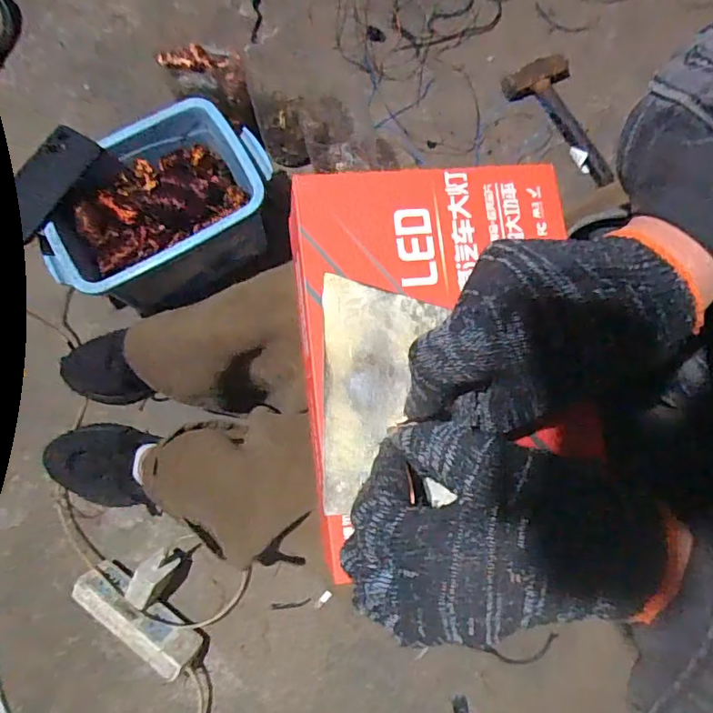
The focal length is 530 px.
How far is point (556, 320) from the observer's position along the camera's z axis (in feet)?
0.70

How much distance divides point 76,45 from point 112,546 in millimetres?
783

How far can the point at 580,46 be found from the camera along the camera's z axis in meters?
0.87

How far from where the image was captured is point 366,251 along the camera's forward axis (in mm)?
281

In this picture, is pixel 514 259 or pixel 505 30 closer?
pixel 514 259

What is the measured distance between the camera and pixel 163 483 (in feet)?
1.82

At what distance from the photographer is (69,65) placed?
2.782 ft

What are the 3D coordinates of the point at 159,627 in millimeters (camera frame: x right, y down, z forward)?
(-238, 328, 638)

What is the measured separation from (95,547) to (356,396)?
23.58 inches

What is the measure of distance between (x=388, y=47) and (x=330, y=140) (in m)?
0.20

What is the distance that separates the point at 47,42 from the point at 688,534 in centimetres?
107.3

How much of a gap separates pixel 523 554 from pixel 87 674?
695mm

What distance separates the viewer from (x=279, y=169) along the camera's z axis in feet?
2.62

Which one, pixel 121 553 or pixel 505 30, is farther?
pixel 505 30

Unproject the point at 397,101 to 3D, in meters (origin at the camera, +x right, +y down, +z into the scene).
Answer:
(0.064, -0.395, 0.817)

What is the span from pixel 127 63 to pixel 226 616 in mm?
845

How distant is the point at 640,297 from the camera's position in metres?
0.22

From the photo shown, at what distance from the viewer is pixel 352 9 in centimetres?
84.7

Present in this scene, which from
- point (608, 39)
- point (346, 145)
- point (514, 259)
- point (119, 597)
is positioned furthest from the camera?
point (608, 39)

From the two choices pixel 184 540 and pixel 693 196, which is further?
pixel 184 540

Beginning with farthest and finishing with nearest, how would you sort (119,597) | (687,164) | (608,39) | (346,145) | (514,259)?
(608,39) > (346,145) > (119,597) > (687,164) > (514,259)

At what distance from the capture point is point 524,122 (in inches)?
31.69

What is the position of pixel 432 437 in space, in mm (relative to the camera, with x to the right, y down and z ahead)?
(34, 36, 236)
